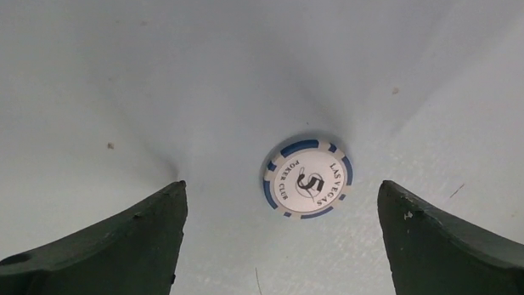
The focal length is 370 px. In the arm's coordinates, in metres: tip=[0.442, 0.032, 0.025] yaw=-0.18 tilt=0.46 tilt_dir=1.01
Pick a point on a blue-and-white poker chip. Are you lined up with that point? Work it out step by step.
Blue-and-white poker chip: at (307, 173)
Going straight down, the gripper lands at: (276, 177)
Error right in the image ≈ 0.013 m
Error up in the image ≈ 0.000 m
Image right, in the arm's axes = (cos(yaw), sin(yaw)) = (cos(-0.18), sin(-0.18)) = (0.984, -0.179)
Image up, in the arm's axes = (-sin(yaw), cos(yaw)) = (0.179, 0.984)
Move = error right * image right + error up * image up = 0.013 * (0.984, -0.179) + 0.000 * (0.179, 0.984) = (0.013, -0.002) m
New position = tip + move = (0.442, 0.032) + (0.013, -0.002) = (0.455, 0.030) m
Distance to move = sqrt(0.013^2 + (-0.002)^2) = 0.013 m
Lined up (within 0.02 m)? 0.013 < 0.02, so yes
